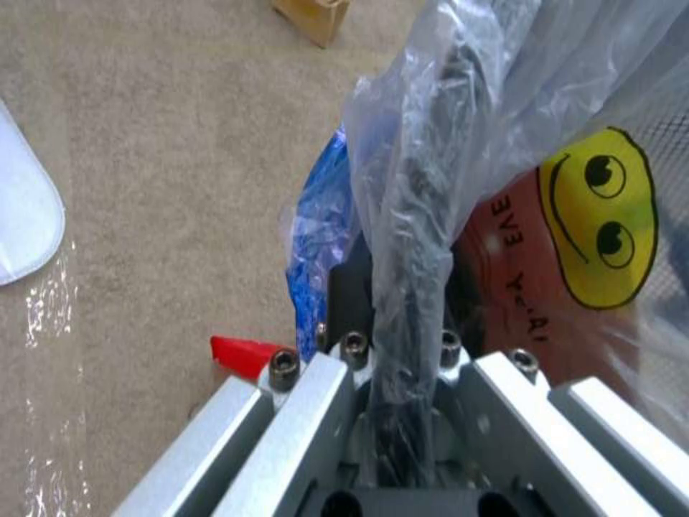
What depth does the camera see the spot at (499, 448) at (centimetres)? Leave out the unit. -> 8.0
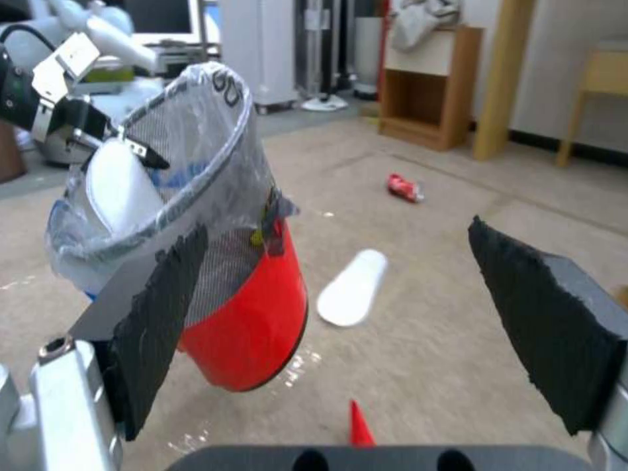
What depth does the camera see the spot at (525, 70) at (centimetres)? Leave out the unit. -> 172.5
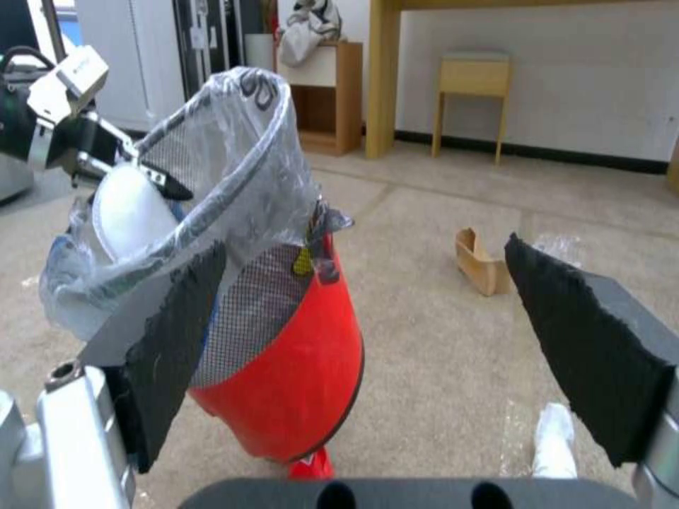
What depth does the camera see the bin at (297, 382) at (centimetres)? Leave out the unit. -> 32.2
